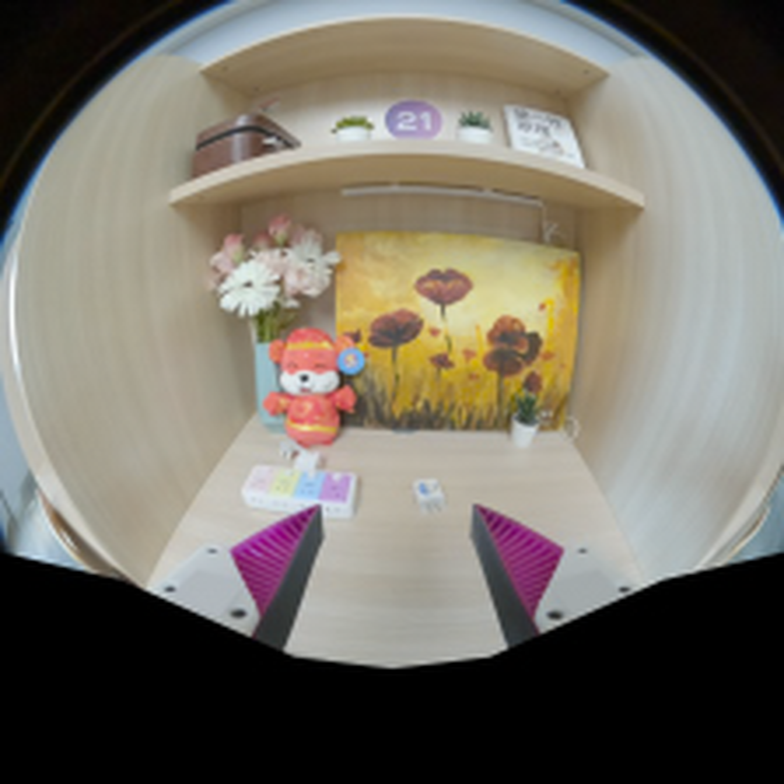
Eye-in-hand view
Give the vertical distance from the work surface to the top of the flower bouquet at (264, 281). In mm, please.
414
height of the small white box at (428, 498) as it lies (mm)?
23
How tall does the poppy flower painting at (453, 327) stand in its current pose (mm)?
383
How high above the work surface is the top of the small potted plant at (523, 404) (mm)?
118
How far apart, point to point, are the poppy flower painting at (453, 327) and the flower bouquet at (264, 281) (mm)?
358
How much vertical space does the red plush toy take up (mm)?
211
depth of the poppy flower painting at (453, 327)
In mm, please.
573
